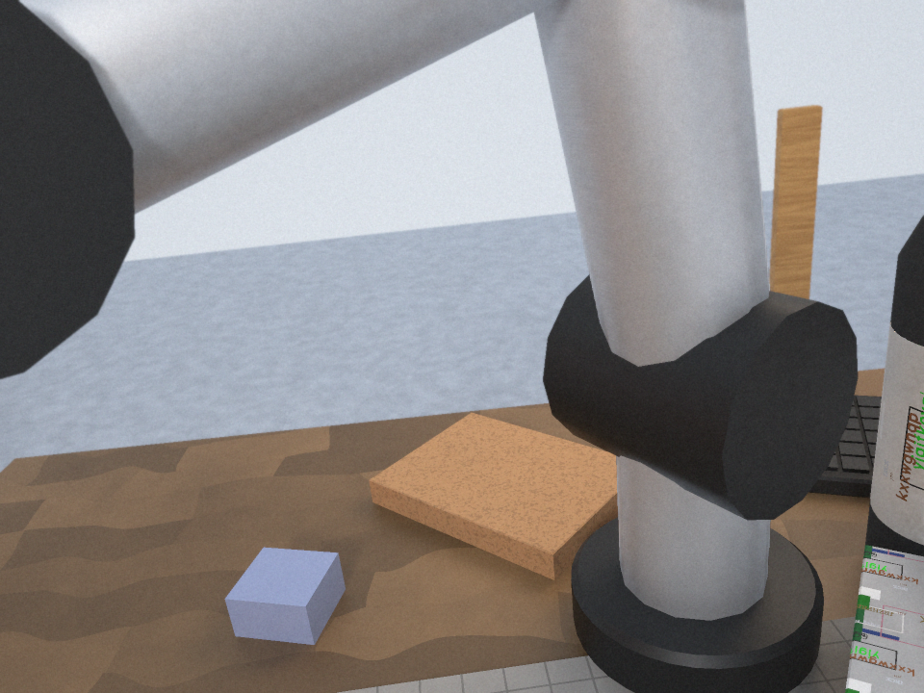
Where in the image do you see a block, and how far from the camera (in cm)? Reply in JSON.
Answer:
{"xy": [286, 595], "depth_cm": 44.2}

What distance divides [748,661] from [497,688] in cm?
12.6

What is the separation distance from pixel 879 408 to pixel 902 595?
285 millimetres

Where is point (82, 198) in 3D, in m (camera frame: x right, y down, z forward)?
(-0.093, -0.036, 0.189)

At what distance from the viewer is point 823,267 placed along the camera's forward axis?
332.5 cm

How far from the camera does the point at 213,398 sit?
8.954ft

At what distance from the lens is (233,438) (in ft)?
2.270

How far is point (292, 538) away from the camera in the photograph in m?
0.541

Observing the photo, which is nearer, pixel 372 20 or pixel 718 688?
pixel 372 20

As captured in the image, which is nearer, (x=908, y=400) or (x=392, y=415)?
(x=908, y=400)

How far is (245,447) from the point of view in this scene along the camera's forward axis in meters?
0.674

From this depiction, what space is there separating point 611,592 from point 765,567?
0.257ft

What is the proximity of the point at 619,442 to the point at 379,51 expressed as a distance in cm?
21.1

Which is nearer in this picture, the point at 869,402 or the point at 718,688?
the point at 718,688

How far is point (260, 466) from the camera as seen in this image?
2.100 feet

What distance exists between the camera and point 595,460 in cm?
55.4

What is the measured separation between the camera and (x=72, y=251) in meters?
0.190

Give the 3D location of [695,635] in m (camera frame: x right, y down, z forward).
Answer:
(0.112, 0.139, 0.370)
